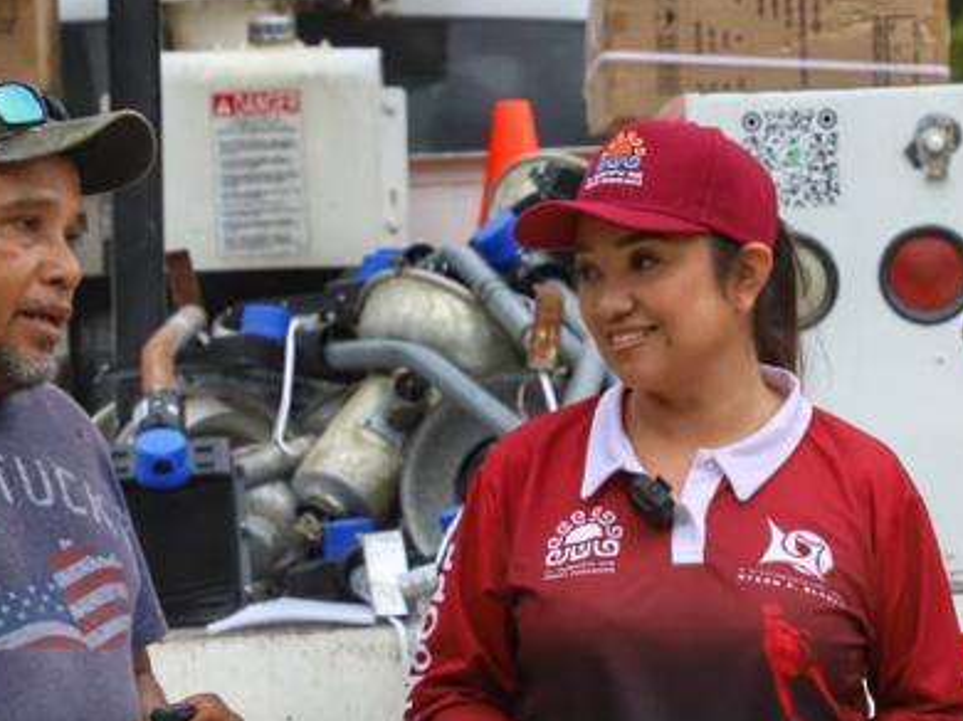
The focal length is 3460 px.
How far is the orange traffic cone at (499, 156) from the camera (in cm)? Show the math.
Endpoints: (505, 97), (486, 221)
Real size ≈ 25.9 cm
Size in pixels = √((505 − 486)² + (221 − 97)²) = 125 px
Distance = focal length × real size / size in pixels = 3460 × 25.9 / 125 = 716.9 cm
